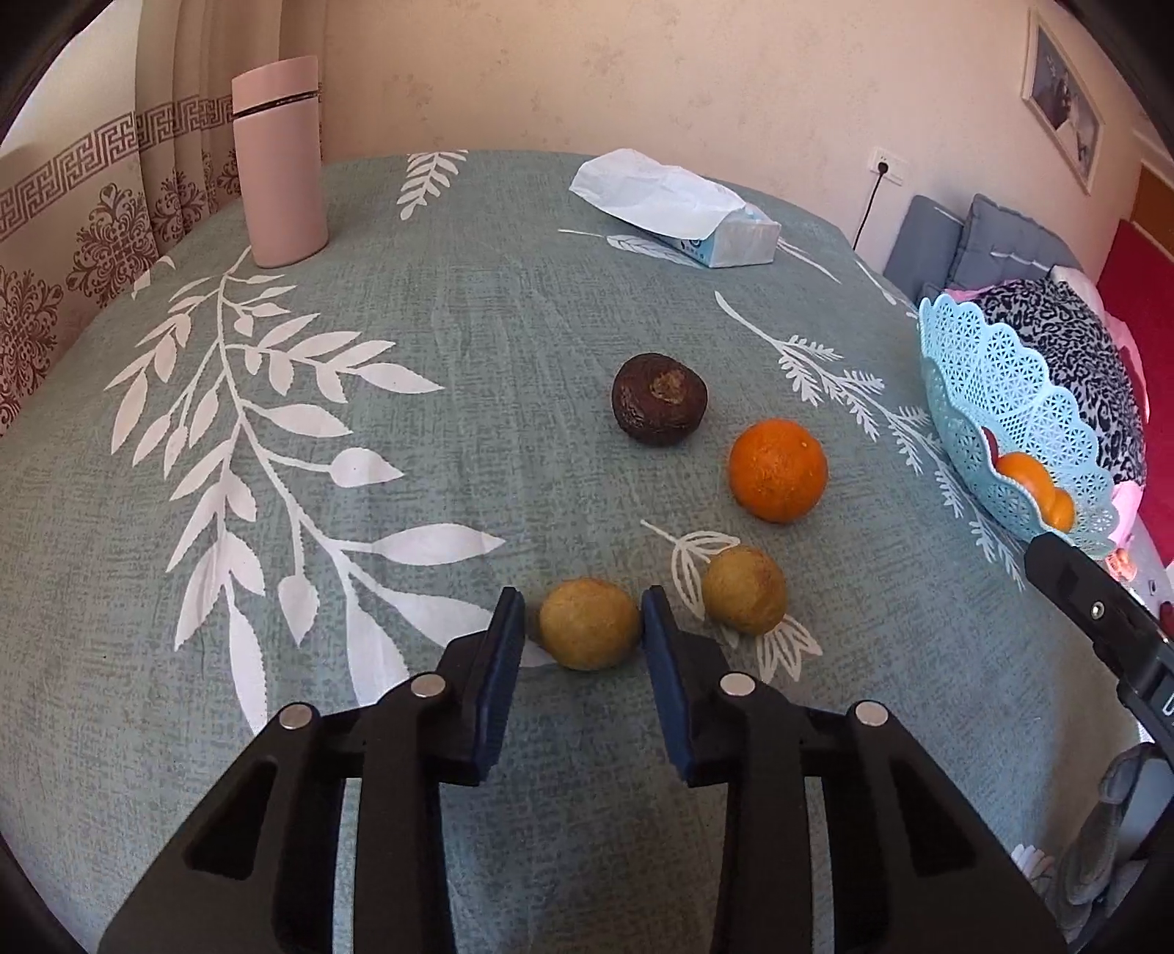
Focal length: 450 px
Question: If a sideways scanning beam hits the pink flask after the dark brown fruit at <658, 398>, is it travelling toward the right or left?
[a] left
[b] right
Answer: [a]

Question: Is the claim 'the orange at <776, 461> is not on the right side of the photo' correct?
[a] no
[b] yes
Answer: [a]

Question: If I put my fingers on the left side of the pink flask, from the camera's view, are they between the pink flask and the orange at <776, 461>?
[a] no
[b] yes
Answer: [a]

